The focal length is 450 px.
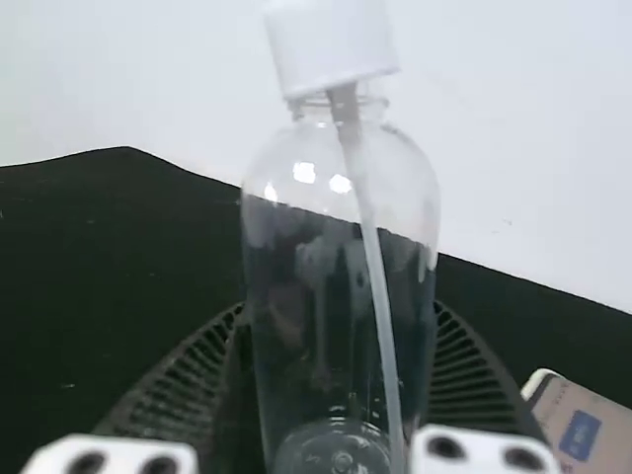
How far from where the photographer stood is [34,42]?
0.487m

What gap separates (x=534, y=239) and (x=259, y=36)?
0.238 meters

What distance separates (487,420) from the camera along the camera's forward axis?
0.084 m

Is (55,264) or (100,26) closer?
(55,264)

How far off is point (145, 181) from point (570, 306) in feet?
0.948

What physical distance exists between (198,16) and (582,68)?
27.6 centimetres

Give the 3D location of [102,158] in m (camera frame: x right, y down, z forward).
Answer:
(-0.172, -0.061, 0.372)

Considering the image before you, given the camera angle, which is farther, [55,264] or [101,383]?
[55,264]

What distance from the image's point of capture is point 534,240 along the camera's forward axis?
0.271m

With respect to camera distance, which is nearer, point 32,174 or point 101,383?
point 101,383

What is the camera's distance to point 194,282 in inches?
8.63

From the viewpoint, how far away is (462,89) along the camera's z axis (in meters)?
0.276

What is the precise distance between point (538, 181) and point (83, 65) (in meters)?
0.429

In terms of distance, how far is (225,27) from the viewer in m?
0.348

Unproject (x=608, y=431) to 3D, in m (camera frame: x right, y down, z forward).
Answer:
(0.096, 0.064, 0.144)

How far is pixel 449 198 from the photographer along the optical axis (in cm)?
29.6

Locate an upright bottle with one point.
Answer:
(336, 256)

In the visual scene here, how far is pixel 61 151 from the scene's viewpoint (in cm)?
50.3
